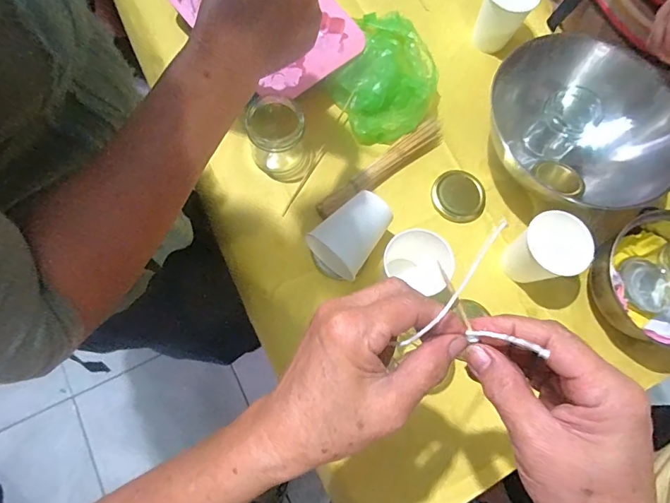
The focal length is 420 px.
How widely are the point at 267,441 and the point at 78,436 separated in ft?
3.406

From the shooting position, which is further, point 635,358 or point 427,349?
point 635,358

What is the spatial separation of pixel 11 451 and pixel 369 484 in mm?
988

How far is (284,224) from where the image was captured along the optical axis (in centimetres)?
52.5

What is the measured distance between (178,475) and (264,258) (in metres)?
0.310

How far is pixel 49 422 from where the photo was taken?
1.003 m

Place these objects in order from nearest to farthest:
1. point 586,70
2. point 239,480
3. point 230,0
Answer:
point 239,480 → point 230,0 → point 586,70

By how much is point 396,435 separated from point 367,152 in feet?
1.160

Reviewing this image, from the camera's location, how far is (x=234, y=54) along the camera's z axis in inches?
10.44

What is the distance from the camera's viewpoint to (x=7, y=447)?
979 millimetres

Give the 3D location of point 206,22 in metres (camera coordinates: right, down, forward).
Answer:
(-0.080, -0.142, 0.259)

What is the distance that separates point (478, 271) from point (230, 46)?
1.297 ft

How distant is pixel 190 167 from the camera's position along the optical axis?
27.1 centimetres

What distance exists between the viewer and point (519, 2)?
54.1cm

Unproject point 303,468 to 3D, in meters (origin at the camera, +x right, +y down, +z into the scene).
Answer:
(-0.016, 0.114, 0.219)

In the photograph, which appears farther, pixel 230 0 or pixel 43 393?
pixel 43 393

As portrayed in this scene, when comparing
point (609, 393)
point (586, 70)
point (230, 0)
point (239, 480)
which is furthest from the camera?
point (586, 70)

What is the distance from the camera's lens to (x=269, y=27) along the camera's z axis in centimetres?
27.1

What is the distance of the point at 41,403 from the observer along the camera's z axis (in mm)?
1003

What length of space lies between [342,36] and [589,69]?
30.4 centimetres

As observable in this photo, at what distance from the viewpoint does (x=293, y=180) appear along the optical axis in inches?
21.31

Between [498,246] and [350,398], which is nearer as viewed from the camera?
[350,398]

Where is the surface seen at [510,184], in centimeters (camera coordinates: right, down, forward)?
(23.3, -9.0, 55.4)
